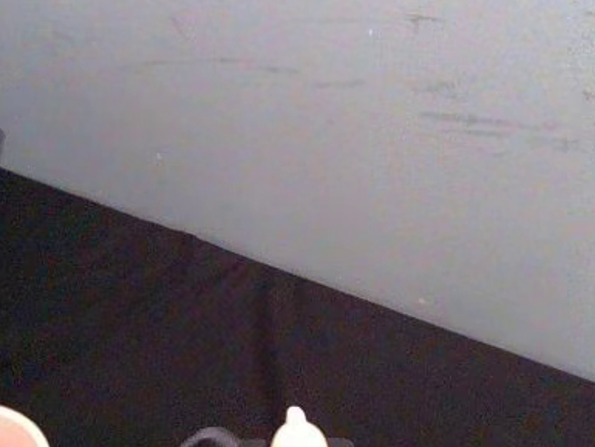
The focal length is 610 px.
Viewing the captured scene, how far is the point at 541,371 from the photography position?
16.22 inches

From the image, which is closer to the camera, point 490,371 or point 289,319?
point 490,371

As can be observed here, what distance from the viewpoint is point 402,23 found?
0.400m

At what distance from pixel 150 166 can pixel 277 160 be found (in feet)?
0.553

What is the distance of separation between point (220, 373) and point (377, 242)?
159 millimetres

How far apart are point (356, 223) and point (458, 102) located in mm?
128

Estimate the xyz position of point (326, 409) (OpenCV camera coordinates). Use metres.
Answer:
(0.019, 0.119, 0.385)

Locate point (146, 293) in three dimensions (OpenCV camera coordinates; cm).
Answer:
(-13.0, 6.0, 51.3)

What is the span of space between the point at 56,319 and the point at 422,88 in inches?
13.09

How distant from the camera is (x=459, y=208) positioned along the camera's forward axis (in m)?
0.425

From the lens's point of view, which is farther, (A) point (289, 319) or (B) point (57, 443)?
(A) point (289, 319)

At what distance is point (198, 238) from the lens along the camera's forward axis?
594 millimetres

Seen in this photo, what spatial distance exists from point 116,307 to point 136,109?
20.4 centimetres

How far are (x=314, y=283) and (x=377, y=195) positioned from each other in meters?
0.101

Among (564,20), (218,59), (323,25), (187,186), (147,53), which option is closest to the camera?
(564,20)

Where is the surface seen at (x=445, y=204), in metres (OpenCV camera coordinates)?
(0.103, -0.012, 0.431)

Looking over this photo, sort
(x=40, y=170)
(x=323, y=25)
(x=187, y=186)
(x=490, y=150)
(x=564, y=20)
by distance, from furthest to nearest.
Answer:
(x=40, y=170), (x=187, y=186), (x=323, y=25), (x=490, y=150), (x=564, y=20)

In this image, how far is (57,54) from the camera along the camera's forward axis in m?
0.635

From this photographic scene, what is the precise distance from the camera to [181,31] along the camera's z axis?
51.8 centimetres

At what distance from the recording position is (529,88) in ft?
1.210

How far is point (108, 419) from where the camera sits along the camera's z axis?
38.0cm

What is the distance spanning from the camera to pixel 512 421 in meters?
0.372

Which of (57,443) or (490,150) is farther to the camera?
(490,150)
